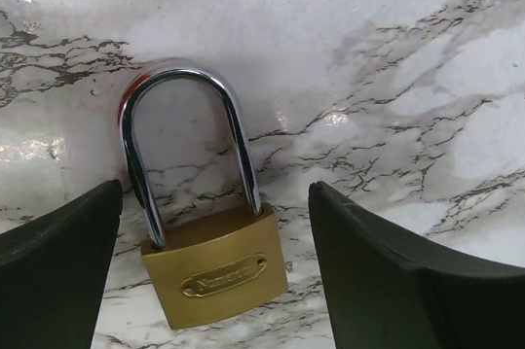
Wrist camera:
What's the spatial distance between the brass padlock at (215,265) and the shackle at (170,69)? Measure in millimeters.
81
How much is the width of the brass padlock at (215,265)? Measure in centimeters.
4.6
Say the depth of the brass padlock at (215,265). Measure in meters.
0.157
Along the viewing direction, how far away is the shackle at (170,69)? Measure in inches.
5.3
